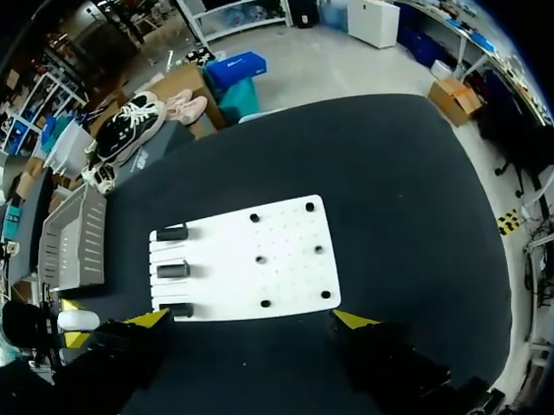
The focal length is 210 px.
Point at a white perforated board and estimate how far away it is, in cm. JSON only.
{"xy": [228, 284], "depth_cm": 29.1}
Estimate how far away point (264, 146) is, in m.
0.34
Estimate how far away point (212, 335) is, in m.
0.29
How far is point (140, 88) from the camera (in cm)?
147.6
